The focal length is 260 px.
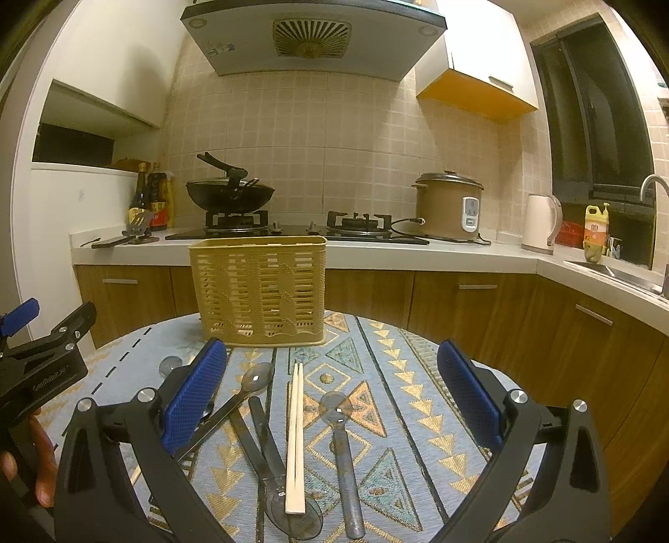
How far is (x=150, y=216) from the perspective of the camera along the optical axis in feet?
1.813

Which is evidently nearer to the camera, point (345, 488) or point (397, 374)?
point (345, 488)

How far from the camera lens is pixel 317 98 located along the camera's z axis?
98.7cm

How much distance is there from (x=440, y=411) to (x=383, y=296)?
40.3cm

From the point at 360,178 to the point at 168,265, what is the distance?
34.50 inches

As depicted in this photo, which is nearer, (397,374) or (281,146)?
(397,374)

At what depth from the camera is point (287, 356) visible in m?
0.332

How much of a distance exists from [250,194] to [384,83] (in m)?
0.888

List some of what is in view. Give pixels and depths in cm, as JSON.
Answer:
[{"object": "kettle", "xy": [540, 224], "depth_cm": 78.1}, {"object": "rice cooker", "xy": [450, 207], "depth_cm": 82.4}, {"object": "blue patterned cloth", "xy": [418, 418], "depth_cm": 22.1}, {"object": "grey spoon", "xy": [343, 443], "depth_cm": 19.5}, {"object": "tan slotted utensil basket", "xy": [260, 290], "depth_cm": 32.8}, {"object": "wok", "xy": [230, 196], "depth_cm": 70.2}]

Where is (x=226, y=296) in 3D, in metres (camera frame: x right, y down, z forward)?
(-0.143, 0.033, 0.326)

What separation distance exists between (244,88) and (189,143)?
1.197 feet

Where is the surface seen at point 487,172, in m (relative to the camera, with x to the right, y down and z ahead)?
(0.845, -0.548, 1.151)

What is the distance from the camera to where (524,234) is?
88.0 cm

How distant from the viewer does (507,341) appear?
723 mm

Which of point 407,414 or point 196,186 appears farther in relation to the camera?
point 196,186

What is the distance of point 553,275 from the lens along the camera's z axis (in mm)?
563

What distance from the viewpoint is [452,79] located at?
30.24 inches

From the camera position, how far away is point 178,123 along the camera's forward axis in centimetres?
92.9
